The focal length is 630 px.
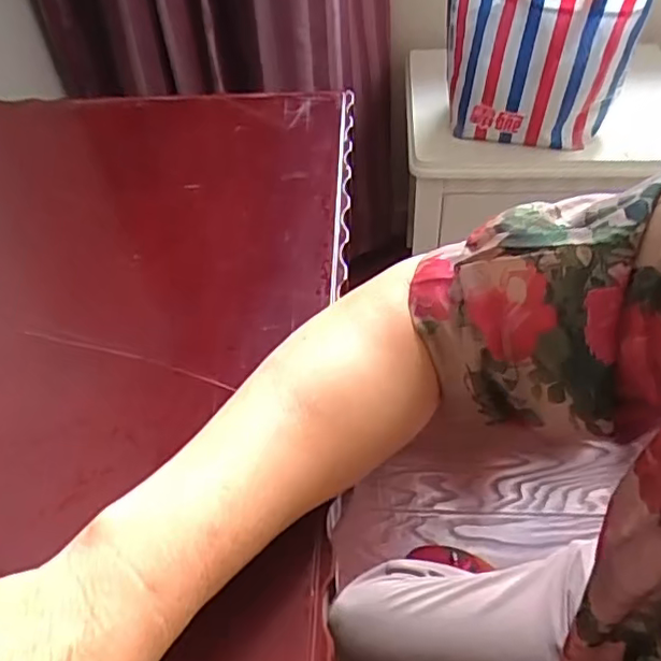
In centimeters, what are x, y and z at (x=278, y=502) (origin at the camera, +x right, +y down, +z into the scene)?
(-2.3, 7.5, 28.4)

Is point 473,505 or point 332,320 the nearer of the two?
point 332,320

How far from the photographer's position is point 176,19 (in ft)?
3.397

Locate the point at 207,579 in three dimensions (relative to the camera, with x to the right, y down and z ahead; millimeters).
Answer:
(-49, 99, 259)

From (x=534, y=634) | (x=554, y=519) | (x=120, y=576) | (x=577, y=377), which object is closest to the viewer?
(x=120, y=576)

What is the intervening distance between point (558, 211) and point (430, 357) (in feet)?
0.316

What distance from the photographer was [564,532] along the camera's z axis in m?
1.104

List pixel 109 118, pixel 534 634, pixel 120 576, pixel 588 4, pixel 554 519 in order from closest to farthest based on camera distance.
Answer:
pixel 120 576
pixel 534 634
pixel 109 118
pixel 588 4
pixel 554 519

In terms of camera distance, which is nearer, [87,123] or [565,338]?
[565,338]

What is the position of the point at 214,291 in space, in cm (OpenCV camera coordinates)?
(-8.1, -2.7, 44.1)

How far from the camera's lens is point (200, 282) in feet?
1.452

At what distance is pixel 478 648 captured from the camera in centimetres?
56.3

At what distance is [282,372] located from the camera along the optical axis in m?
0.314

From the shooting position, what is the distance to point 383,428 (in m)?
0.322

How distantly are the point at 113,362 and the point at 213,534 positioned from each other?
179 millimetres

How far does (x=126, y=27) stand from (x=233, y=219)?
807mm

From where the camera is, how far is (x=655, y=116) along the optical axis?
4.122ft

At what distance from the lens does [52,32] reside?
1.202 meters

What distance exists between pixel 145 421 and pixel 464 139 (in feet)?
2.618

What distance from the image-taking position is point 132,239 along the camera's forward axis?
0.483 m

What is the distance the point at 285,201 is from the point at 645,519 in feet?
1.081

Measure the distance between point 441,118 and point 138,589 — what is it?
0.938 m

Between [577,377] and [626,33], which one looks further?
[626,33]
